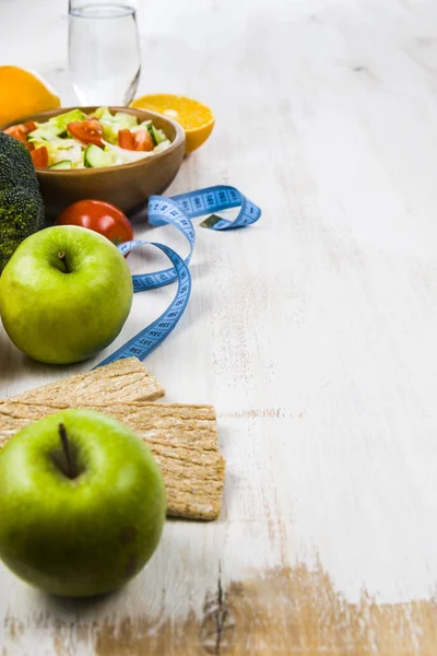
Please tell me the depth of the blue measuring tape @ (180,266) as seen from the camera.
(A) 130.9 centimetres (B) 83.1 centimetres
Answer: B
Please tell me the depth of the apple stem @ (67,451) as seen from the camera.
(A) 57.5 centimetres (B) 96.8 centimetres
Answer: A
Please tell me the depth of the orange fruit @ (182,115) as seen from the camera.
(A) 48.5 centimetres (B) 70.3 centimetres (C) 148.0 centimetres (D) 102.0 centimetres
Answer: D
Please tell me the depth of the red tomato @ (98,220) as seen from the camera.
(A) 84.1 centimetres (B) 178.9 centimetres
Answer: A
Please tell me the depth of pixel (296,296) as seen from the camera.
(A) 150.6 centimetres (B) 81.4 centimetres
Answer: B
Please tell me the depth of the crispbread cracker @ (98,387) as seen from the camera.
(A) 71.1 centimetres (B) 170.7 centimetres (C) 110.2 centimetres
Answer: A
